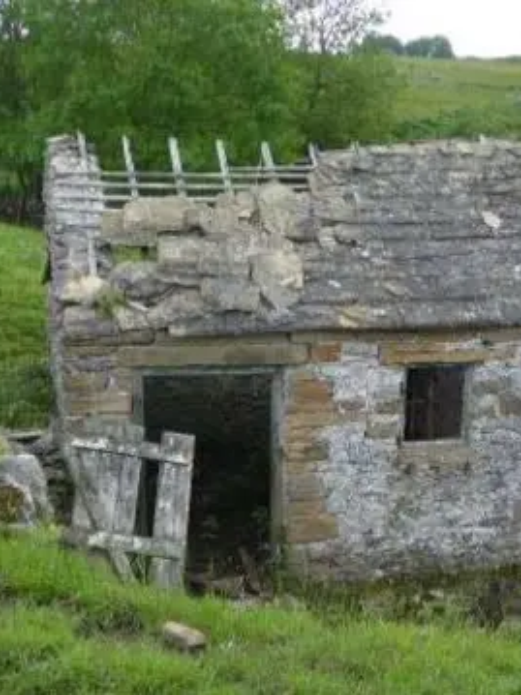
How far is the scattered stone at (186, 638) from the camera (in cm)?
717.6
